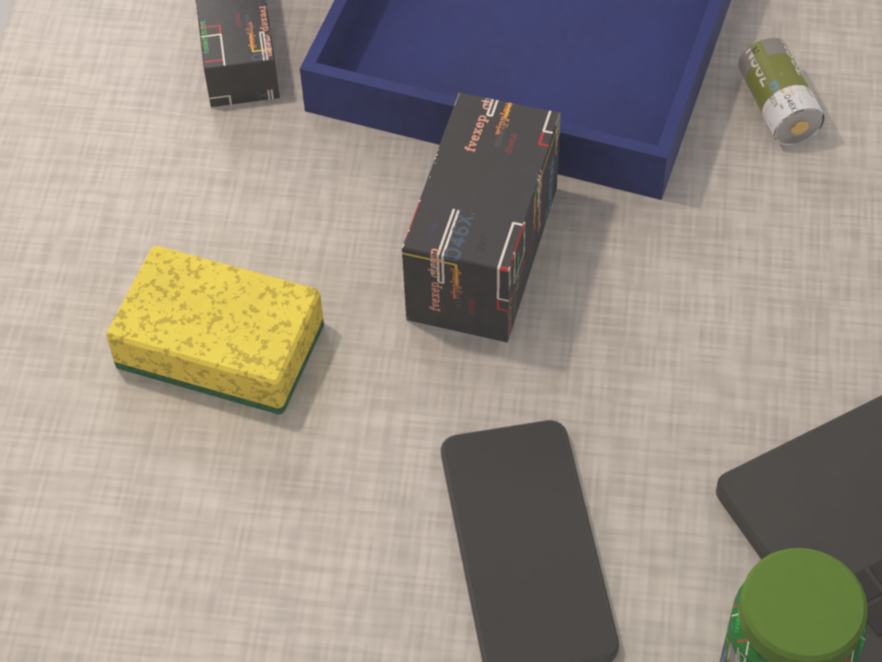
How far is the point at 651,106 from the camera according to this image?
3.915 feet

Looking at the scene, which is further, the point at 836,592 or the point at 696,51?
the point at 696,51

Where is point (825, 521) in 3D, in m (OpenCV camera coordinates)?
(0.205, 0.101, 1.015)

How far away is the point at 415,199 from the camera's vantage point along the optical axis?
1159 millimetres

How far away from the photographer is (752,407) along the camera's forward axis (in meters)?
1.070

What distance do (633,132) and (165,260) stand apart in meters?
0.303

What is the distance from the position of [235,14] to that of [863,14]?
407mm

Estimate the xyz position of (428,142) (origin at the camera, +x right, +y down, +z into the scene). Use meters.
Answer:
(-0.008, -0.117, 1.184)

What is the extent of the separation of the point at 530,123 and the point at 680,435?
199mm

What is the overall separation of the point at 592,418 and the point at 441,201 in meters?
0.149

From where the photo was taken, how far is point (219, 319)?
107.0cm

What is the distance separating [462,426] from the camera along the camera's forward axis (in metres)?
1.067

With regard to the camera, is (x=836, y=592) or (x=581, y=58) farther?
(x=581, y=58)

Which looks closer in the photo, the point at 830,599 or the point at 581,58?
the point at 830,599

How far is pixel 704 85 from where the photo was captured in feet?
3.957

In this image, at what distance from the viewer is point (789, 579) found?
0.885 m

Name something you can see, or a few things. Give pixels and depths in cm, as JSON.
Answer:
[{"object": "phone", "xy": [528, 546], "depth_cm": 101.4}, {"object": "battery", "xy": [780, 91], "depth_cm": 116.0}]

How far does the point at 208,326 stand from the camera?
3.501 feet
